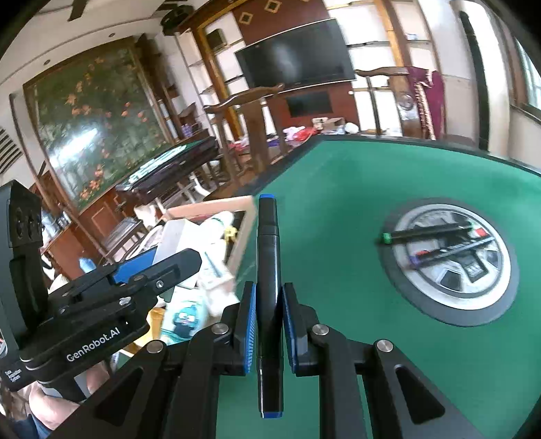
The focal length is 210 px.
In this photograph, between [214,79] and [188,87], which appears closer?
[214,79]

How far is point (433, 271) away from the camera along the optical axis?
0.188 m

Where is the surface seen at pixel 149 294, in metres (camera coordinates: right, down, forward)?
(-0.067, 0.040, 0.097)

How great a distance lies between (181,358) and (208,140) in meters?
1.899

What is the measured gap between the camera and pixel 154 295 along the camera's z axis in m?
0.101

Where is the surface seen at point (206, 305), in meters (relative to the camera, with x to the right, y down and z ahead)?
(-0.067, 0.090, 0.203)

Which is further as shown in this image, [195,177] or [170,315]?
[195,177]

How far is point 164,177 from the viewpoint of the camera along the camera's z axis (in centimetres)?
144.9

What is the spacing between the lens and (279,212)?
38.5 cm

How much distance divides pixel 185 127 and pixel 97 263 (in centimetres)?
238.2

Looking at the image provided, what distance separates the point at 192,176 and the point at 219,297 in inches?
75.28

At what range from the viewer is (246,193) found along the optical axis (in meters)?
0.487

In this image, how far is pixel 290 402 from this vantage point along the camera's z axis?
135 mm

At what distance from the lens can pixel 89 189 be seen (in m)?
1.958

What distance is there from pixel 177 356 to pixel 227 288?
14.1 cm

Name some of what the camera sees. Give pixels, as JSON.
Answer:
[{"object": "round grey disc", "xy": [452, 264]}]

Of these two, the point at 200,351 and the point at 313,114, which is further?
the point at 313,114

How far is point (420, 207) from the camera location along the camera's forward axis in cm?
28.2
